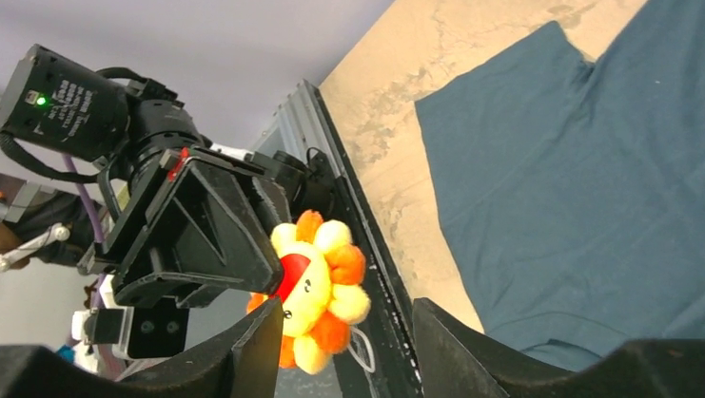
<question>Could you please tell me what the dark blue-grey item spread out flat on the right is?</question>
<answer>It is a piece of fabric that looks like a shirt.</answer>
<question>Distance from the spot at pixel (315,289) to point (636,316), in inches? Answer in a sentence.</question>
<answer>distance from point (636,316) to the spot at pixel (315,289) is roughly 11.7 inches</answer>
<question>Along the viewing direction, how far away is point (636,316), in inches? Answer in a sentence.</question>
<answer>Relative to the camera, point (636,316) sits at a depth of 12.9 inches.</answer>
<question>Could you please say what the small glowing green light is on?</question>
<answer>A black cylindrical robot part</answer>
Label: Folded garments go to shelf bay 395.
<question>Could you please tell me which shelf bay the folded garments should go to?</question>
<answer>The folded garments should go to shelf bay 395.</answer>
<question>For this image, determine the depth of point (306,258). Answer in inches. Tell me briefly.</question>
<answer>Measured from the camera, point (306,258) is 6.9 inches away.</answer>
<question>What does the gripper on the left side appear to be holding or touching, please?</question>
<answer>It appears to be holding a soft orange and yellow flower toy with a red patch.</answer>
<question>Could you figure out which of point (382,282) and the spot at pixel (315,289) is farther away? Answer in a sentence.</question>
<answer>Comparing point (382,282) with the spot at pixel (315,289), the object at greater depth is point (382,282).</answer>
